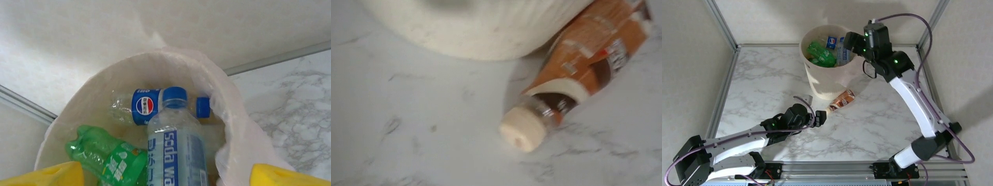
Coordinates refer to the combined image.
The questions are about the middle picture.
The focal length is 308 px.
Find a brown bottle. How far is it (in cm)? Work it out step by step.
Pixel: (589, 52)
Opposite edges: (551, 44), (598, 90)
Size in pixels = sqrt((598 - 551)^2 + (90 - 44)^2) = 66 px
Real size ≈ 5.1 cm
Distance from the camera = focal length * real size / size in pixels = 308 * 5.1 / 66 = 23.8 cm
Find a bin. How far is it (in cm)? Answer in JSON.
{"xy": [483, 4], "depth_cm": 18.6}
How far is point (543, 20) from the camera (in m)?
0.21
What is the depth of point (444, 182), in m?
0.21
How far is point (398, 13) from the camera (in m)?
0.21
